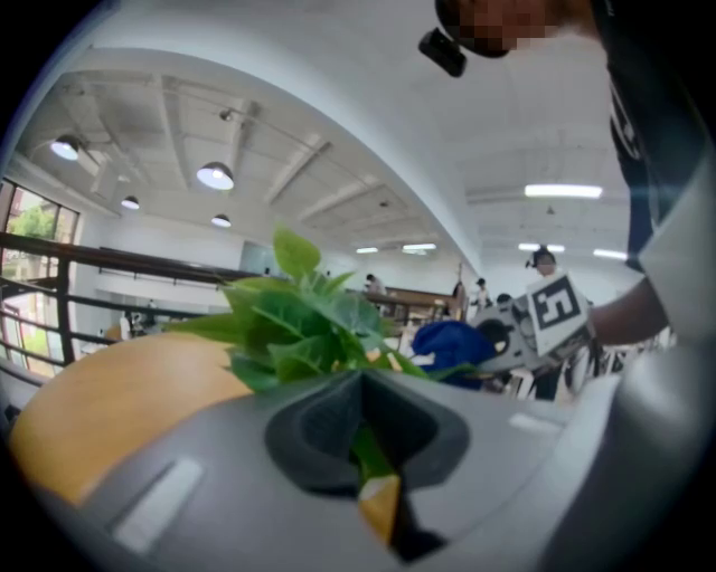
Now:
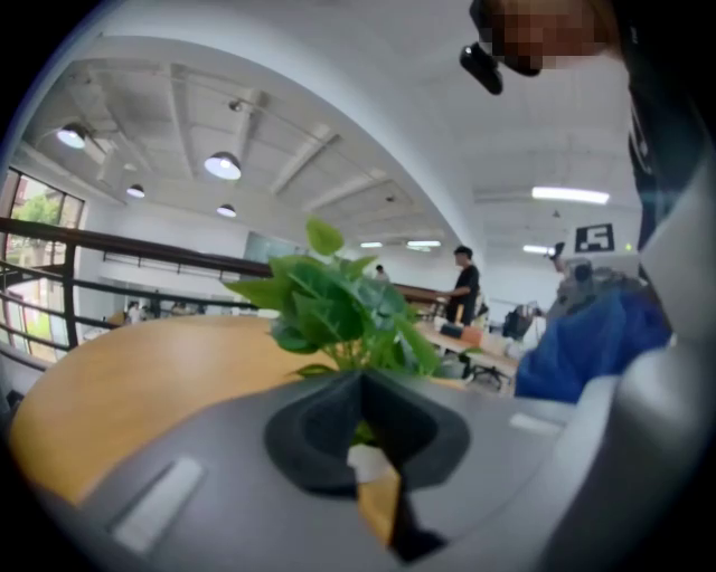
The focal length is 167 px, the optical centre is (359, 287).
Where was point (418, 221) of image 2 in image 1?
[413, 225]
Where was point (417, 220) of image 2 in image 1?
[412, 224]
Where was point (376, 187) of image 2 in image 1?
[369, 192]
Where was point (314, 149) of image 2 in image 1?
[307, 157]
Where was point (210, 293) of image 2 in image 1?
[208, 304]
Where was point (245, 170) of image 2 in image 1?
[238, 180]
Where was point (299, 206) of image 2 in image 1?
[293, 214]
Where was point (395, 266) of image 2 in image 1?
[392, 270]
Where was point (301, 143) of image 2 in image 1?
[293, 151]
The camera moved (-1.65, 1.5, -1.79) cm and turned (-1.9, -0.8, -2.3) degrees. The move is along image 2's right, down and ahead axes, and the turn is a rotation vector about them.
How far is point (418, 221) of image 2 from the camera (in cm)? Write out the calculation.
Match in image 1: (413, 225)
Lens distortion: small
Without the rotation = (413, 225) rotated by (1.9, 0.8, 2.3) degrees = (419, 221)
Shift in x = 419 - 418 = 1 px, too small to triangulate
Depth by eye ≈ 519.2 cm
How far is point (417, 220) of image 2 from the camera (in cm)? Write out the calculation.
Match in image 1: (412, 224)
Lens distortion: small
Without the rotation = (412, 224) rotated by (1.9, 0.8, 2.3) degrees = (418, 220)
Shift in x = 418 - 417 = 1 px, too small to triangulate
Depth by eye ≈ 511.7 cm
